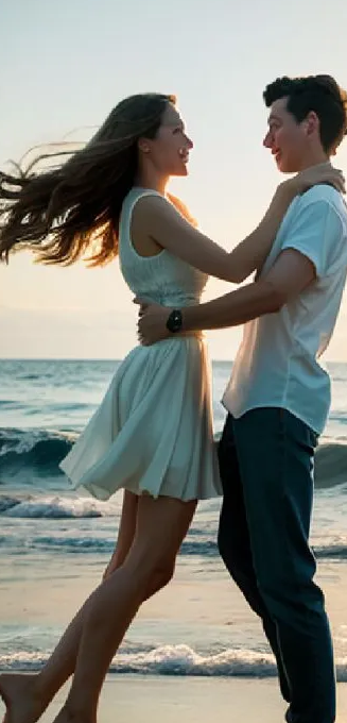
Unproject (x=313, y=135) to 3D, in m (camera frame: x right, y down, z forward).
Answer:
(0.35, -0.56, 3.58)

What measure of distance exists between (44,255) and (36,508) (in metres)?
8.42

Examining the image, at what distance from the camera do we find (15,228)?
12.7ft

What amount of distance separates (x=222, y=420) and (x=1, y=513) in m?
9.59

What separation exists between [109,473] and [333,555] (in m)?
5.23

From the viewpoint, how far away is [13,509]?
12.2m

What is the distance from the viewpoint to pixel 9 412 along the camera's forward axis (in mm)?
23354

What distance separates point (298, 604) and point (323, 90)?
4.12ft

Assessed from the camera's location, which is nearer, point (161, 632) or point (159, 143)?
point (159, 143)

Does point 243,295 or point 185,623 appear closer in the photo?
point 243,295

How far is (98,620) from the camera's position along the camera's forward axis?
141 inches

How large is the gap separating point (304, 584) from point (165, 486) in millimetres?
427

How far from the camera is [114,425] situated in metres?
3.77

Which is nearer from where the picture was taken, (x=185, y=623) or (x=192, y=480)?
(x=192, y=480)

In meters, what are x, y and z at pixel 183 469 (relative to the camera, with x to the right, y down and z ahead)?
(0.02, 0.27, 3.59)

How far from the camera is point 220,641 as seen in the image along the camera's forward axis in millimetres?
5664

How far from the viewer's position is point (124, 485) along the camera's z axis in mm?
3674

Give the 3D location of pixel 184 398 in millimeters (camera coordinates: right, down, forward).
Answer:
(27, 92, 3644)

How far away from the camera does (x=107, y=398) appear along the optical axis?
12.4ft

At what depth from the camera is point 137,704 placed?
4.59 metres

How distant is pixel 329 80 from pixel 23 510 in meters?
8.86
